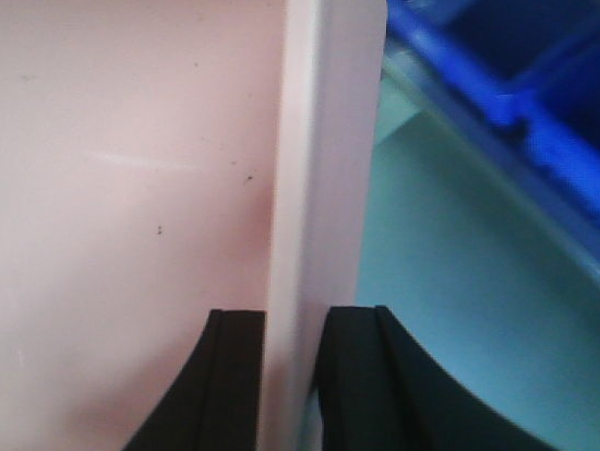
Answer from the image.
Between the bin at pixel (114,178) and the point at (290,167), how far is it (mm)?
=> 109 mm
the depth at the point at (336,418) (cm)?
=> 8.0 cm
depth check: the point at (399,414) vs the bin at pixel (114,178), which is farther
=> the bin at pixel (114,178)
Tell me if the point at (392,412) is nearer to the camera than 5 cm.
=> no
